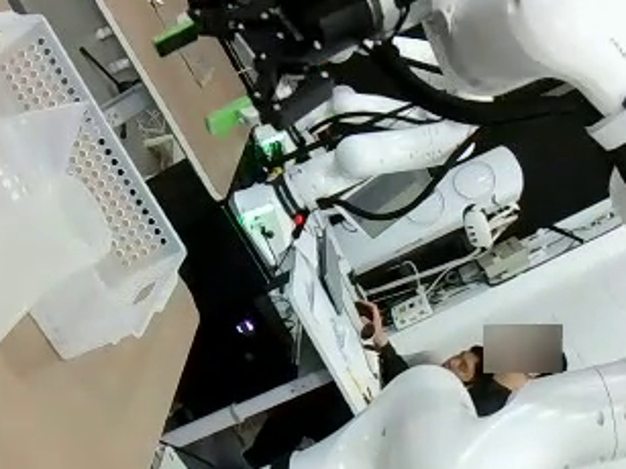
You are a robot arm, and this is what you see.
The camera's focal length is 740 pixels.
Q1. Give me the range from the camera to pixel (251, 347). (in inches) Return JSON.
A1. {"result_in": 111.3}

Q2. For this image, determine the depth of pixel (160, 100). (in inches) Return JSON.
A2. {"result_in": 67.8}

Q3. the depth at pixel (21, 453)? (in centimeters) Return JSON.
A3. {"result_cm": 46.6}

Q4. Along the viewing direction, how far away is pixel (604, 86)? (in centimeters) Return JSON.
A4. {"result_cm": 55.7}

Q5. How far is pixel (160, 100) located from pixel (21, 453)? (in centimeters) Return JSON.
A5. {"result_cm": 135.0}

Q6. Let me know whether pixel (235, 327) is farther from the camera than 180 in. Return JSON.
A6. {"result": false}

